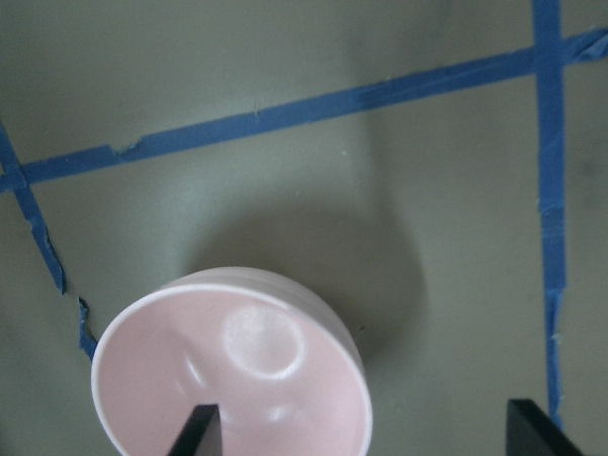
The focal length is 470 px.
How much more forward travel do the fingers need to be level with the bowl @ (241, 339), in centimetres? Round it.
about 9 cm
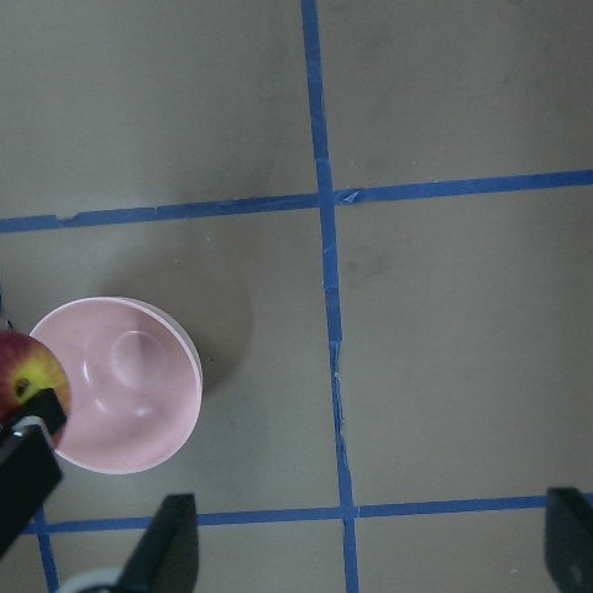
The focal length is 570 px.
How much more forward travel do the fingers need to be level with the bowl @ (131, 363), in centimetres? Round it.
about 26 cm
